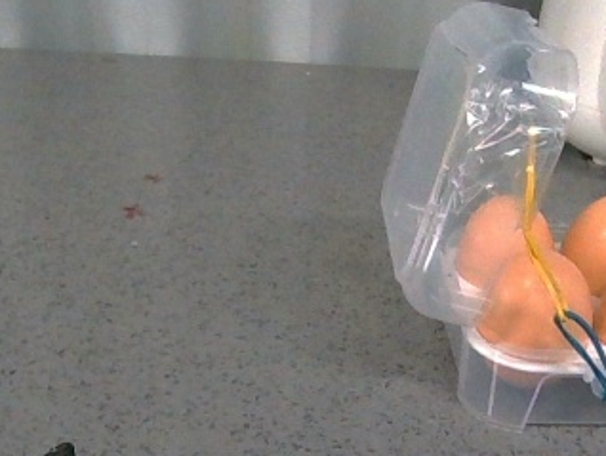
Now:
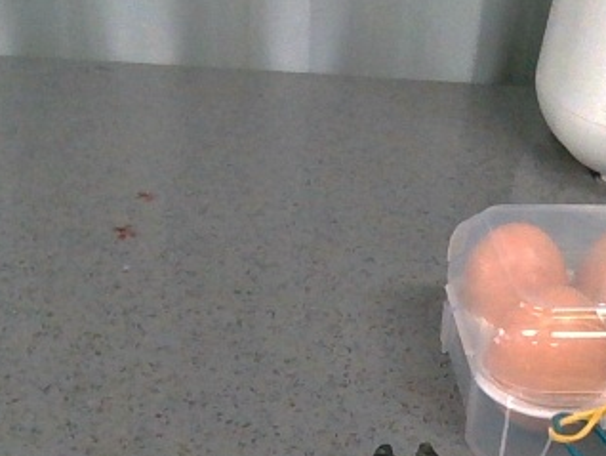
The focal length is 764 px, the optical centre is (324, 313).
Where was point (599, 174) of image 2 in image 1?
[591, 157]
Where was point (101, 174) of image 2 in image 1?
[109, 158]
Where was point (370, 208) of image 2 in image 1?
[369, 189]
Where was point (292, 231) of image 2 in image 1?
[293, 210]
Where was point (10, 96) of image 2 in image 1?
[19, 86]
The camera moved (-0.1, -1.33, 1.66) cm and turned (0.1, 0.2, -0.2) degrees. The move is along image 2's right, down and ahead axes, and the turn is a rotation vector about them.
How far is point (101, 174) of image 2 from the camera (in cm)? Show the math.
Same point in image 1: (109, 158)
Lens distortion: small
With the camera's turn undone = (109, 158) rotated by (-0.1, -0.2, 0.2) degrees = (107, 158)
Shift in y = 158 - 174 = -16 px
Pixels from centre = 158 - 313 = -155 px
Depth = (focal length * move down - pixels from centre * move ahead) / shift = (764 * (-1.33) - (-155) * 1.66) / (-16) = (-1016.12 - (-257.3)) / (-16) = -758.82 / (-16) = 47.4 cm
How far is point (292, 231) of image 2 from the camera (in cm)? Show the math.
Same point in image 1: (293, 210)
Lens distortion: small
With the camera's turn undone = (293, 210) rotated by (-0.1, -0.2, 0.2) degrees = (291, 211)
Shift in y = 211 - 231 = -20 px
Pixels from centre = 211 - 313 = -102 px
Depth = (focal length * move down - pixels from centre * move ahead) / shift = (764 * (-1.33) - (-102) * 1.66) / (-20) = (-1016.12 - (-169.32)) / (-20) = -846.8 / (-20) = 42.3 cm
